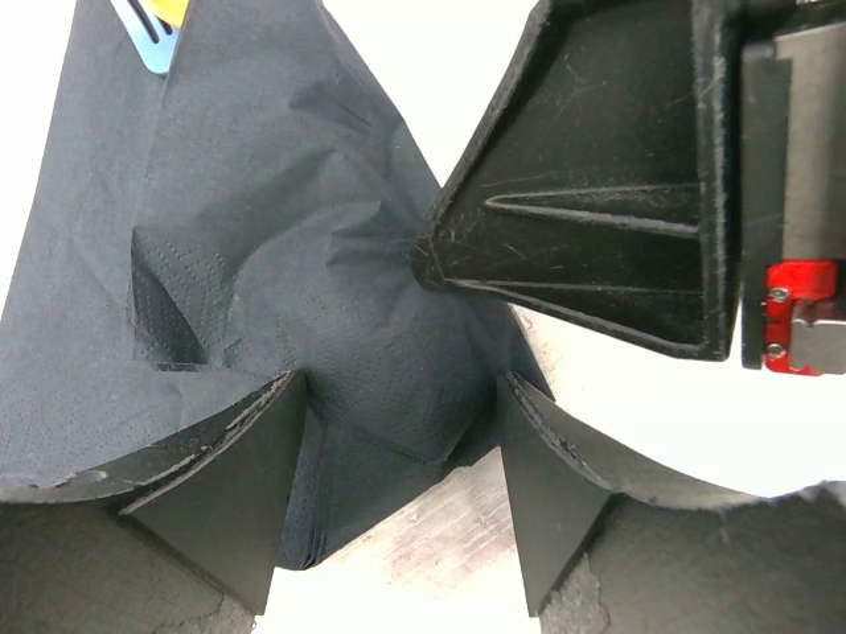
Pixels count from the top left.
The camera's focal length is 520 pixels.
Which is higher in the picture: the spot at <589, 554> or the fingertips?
the fingertips
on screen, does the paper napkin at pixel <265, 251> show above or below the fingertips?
above
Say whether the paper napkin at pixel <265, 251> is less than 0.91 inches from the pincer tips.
no
